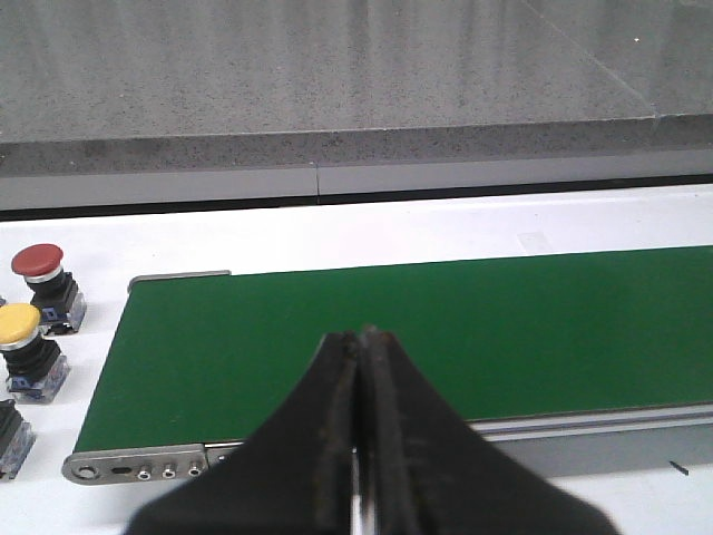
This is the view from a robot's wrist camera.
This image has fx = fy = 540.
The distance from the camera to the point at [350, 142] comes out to 23.2 in.
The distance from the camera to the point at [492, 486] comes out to 2.5 in.
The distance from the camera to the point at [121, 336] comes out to 15.3 in.
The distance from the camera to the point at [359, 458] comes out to 4.1 in.
